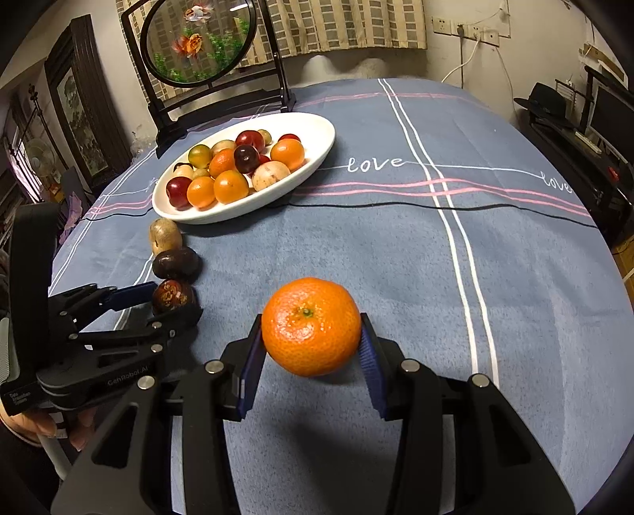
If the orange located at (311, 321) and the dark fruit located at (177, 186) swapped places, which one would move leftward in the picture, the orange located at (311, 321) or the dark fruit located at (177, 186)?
the orange

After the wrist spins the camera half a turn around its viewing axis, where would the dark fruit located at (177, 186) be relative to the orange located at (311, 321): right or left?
right

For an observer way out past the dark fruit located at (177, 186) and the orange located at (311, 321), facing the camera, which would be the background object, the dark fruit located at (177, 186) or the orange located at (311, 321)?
the orange

